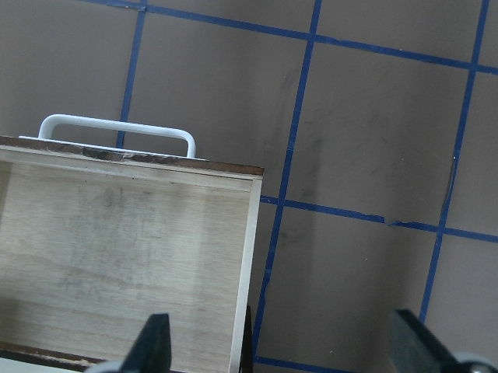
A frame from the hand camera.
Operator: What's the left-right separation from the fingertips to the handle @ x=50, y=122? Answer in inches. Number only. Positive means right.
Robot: -8.8
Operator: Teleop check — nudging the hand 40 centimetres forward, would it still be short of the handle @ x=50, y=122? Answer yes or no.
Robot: No.
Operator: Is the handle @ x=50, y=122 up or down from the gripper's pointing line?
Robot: up
